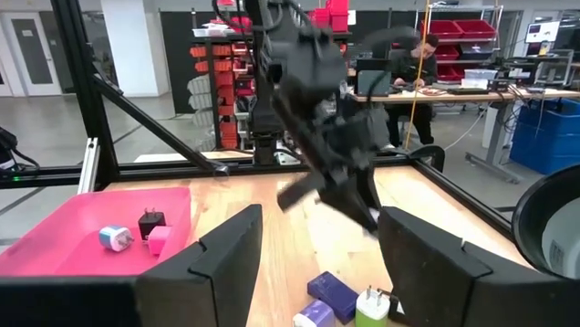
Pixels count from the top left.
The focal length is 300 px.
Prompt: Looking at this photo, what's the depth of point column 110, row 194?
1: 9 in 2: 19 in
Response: 2

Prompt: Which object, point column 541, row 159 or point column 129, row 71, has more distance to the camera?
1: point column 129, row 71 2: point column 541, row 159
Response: 1

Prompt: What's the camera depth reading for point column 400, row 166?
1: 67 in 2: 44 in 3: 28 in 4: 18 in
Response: 3

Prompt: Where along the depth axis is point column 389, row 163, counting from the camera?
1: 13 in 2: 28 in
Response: 2

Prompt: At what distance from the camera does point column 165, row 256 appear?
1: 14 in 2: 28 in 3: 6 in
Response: 1

